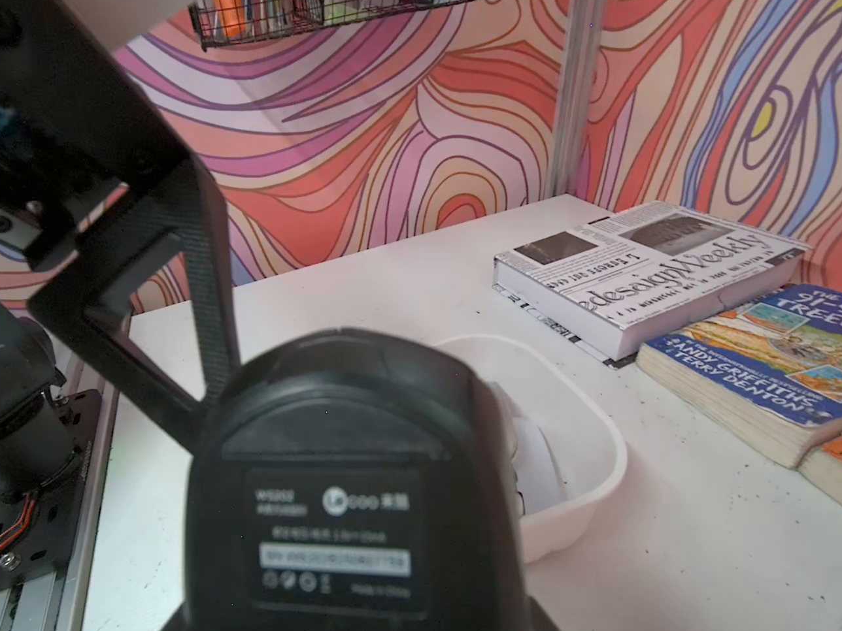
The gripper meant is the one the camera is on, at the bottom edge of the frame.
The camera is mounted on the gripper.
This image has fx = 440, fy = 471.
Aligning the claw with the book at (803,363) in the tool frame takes 337 mm to the right and 59 mm down.
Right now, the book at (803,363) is 421 mm from the gripper tips.
